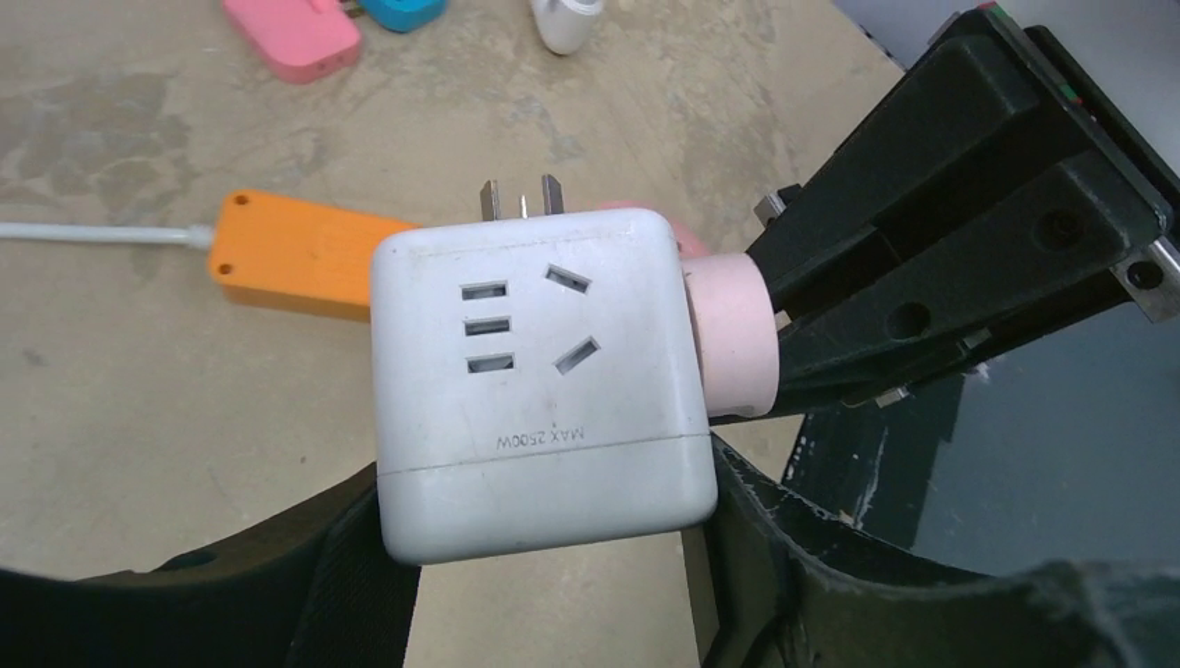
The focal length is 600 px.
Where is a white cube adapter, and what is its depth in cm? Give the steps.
Location: (536, 376)
Endpoints: (512, 220), (554, 546)
Size in pixels = √((554 − 512)² + (546 − 220)²) = 329 px
Physical size ≈ 5.6 cm
Distance = focal length × physical size ÷ size in pixels = 600 × 5.6 ÷ 329 = 10.2 cm
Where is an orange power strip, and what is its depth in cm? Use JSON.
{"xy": [287, 258], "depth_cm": 28.6}
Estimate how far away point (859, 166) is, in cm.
13.8
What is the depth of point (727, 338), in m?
0.115
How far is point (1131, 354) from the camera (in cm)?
61.0
